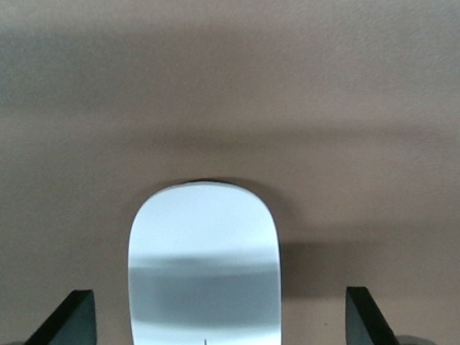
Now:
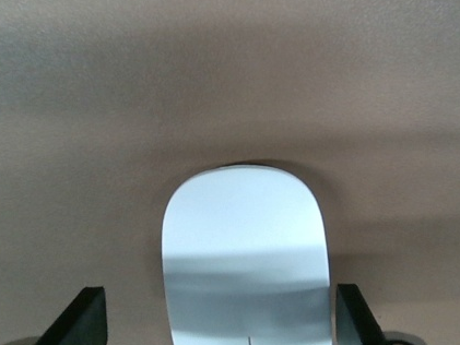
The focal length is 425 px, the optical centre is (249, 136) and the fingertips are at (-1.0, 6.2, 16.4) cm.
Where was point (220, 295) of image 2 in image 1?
[181, 295]
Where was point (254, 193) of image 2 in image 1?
[215, 206]
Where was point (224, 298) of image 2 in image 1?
[185, 298]
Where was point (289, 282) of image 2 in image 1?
[245, 282]
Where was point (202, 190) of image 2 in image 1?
[168, 202]
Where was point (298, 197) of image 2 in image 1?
[255, 210]
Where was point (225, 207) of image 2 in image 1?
[189, 219]
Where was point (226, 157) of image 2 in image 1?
[192, 173]
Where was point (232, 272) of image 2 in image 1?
[193, 275]
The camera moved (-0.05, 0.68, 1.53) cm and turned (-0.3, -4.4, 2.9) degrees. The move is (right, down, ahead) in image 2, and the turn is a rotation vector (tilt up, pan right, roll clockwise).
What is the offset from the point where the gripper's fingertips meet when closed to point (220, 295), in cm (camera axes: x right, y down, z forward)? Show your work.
Same point in image 1: (181, 295)
Lens distortion: small
Corrected for the turn = (181, 295) rotated by (0.3, 4.4, -2.9) degrees = (222, 294)
Shift in x = 222 - 220 = 2 px, too small to triangulate
Depth by eye ~ 15.3 cm
Right of the camera = (x - centre x) * depth / focal length = (220 - 249) * 15.3 / 425 = -1.0 cm
Down from the camera = (y - centre y) * depth / focal length = (295 - 136) * 15.3 / 425 = 5.7 cm
From the fingertips = (right, down, depth) - fingertips = (-1.0, 5.7, 15.3) - (-1.0, 6.2, 16.4) = (0.0, -0.5, -1.1) cm
Between the fingers? yes
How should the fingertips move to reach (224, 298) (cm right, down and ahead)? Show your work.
Same point in image 1: (185, 298)
Lens distortion: small
Corrected for the turn = (185, 298) rotated by (0.3, 4.4, -2.9) degrees = (226, 296)
Shift in x = 226 - 224 = 2 px, too small to triangulate
Depth by eye ~ 15.3 cm
Right of the camera = (x - centre x) * depth / focal length = (224 - 249) * 15.3 / 425 = -0.9 cm
Down from the camera = (y - centre y) * depth / focal length = (298 - 136) * 15.3 / 425 = 5.8 cm
From the fingertips = (right, down, depth) - fingertips = (-0.9, 5.8, 15.3) - (-1.0, 6.2, 16.4) = (0.1, -0.4, -1.1) cm
Between the fingers? yes
